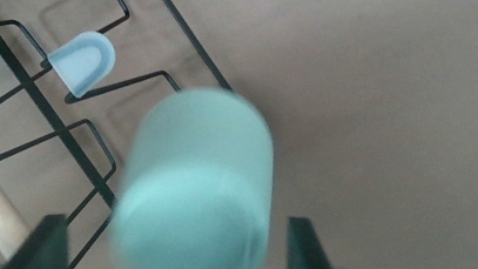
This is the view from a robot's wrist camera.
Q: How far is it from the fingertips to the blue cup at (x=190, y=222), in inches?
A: 0.2 inches
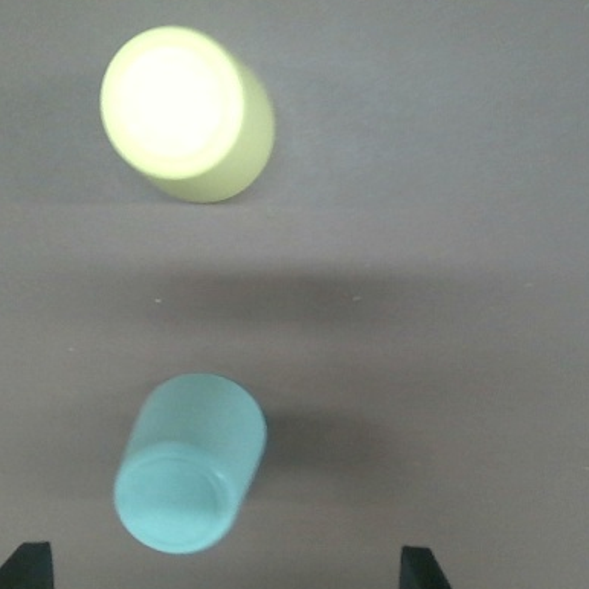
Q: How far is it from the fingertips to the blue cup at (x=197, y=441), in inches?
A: 4.1 inches
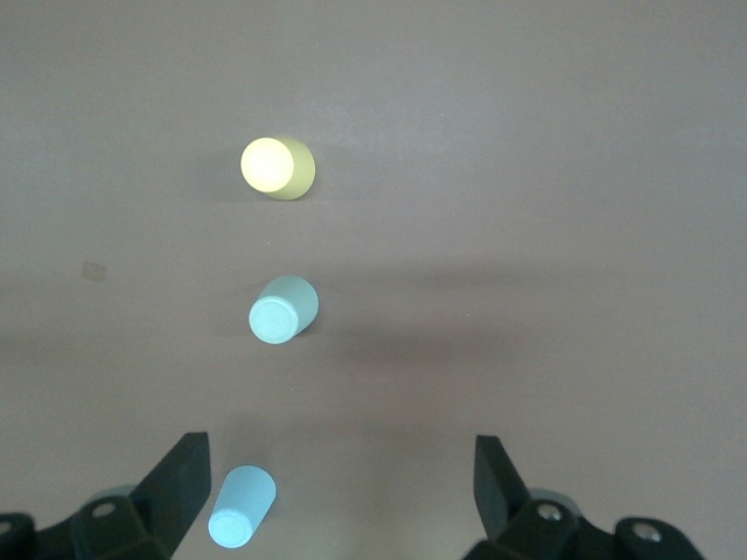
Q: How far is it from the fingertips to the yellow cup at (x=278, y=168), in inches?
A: 14.7 inches
